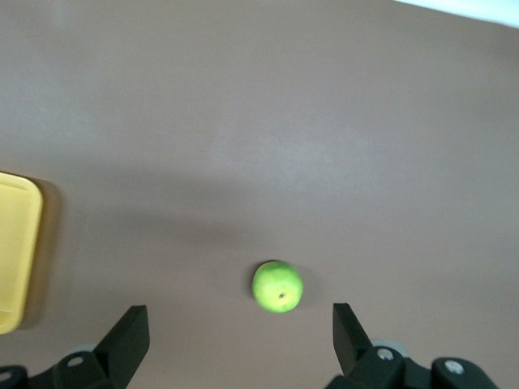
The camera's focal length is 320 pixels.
depth at the green apple ... 46.9cm.
width across the green apple ... 8.0cm.
